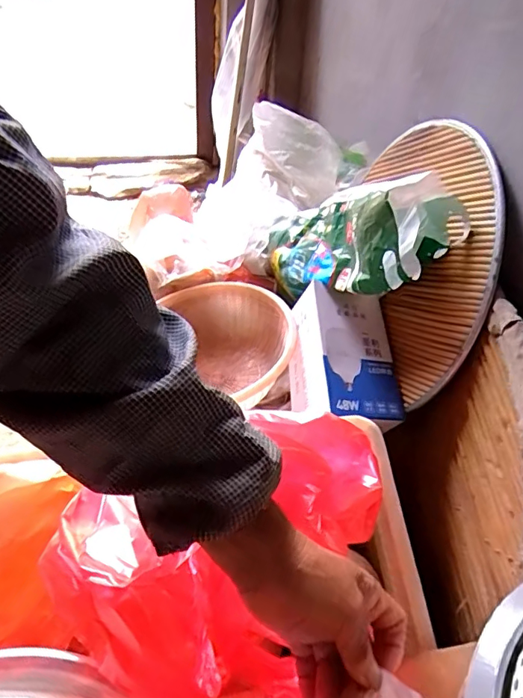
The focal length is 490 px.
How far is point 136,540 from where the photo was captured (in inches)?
17.23

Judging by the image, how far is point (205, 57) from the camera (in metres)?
1.738

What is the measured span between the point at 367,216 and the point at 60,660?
612 mm

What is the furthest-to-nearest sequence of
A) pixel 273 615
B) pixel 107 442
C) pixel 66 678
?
pixel 66 678 > pixel 273 615 > pixel 107 442

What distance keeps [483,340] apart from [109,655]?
0.540m

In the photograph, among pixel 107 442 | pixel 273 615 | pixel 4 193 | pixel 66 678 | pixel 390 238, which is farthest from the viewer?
pixel 390 238

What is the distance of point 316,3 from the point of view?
1.413m

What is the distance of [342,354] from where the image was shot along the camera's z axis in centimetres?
74.9

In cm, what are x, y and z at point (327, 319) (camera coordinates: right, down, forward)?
(10.4, -4.7, 77.3)

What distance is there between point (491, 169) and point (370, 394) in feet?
1.135

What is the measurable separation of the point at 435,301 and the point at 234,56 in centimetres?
107.7

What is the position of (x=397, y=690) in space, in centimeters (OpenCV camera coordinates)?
(8.4, 21.1, 30.3)

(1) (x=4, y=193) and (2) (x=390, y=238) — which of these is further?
(2) (x=390, y=238)

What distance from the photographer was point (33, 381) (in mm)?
275

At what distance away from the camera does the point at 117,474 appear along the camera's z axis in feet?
0.921

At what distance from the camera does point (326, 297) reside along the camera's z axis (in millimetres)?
787

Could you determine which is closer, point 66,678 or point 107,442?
point 107,442

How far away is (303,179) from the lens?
3.289 feet

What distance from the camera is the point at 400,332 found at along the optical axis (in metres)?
0.788

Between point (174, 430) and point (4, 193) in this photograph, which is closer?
point (4, 193)

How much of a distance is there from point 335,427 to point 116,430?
0.263 m

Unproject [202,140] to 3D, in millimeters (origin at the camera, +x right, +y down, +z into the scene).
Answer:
(-225, -802, 1881)

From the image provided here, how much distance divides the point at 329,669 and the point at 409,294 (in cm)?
58.2
